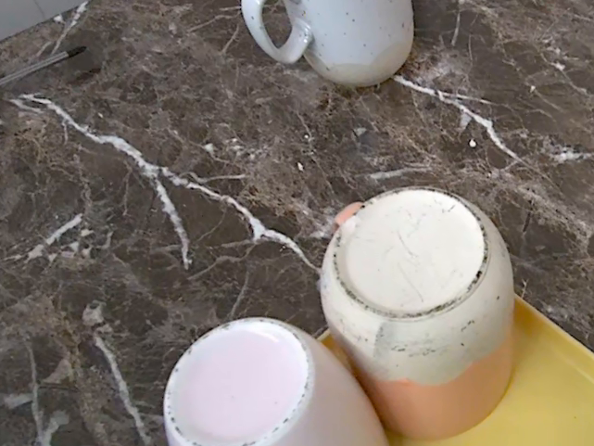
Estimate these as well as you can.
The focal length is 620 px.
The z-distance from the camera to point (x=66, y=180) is 512 mm.
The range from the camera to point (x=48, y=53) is 617 mm.
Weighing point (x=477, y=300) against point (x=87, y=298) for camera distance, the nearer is point (x=477, y=300).
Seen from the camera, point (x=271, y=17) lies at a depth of 599 mm.
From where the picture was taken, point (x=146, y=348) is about 403 mm away.
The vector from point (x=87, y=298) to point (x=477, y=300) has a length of 266 mm.
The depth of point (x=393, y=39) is 474 mm.
